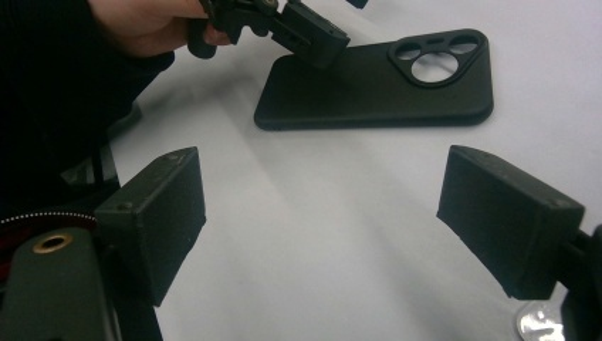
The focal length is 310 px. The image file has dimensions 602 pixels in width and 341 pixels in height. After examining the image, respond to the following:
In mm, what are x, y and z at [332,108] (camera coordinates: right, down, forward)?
(23, -43, 216)

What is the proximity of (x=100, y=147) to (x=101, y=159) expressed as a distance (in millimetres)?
16

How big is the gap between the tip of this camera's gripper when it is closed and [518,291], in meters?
0.063

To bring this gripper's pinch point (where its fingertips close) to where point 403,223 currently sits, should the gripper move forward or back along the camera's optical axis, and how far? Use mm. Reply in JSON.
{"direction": "forward", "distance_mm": 56}

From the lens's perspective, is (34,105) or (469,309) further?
(34,105)

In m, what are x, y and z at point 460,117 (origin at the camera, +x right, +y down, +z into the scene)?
(0.095, -0.031, 0.182)

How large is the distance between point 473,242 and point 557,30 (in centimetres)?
19.6

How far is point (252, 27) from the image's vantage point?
17.0cm

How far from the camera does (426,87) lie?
7.76 inches

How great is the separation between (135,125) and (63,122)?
0.058 m

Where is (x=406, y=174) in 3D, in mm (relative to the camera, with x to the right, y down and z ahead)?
(63, 2, 183)

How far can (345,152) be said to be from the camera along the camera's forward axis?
0.207 meters

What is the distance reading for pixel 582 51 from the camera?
0.185 meters

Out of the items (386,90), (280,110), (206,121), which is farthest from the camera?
(206,121)

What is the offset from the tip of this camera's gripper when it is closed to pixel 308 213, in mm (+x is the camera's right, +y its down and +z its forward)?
(-4, 20, 80)

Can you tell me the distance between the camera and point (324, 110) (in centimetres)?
21.8

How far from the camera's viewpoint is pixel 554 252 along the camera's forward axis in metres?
0.069

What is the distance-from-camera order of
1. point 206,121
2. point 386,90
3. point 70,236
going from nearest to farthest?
point 70,236, point 386,90, point 206,121

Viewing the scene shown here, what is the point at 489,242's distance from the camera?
83 millimetres

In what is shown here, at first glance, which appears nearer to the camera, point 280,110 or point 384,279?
point 384,279

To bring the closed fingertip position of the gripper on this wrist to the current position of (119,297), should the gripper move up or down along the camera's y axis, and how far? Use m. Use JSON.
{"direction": "down", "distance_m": 0.020}

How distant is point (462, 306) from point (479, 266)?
0.068ft

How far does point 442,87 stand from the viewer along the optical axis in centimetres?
19.4

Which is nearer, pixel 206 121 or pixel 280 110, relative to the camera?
pixel 280 110

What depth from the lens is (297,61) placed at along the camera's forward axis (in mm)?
257

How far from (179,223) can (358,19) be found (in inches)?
10.24

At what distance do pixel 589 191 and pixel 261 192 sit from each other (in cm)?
17.7
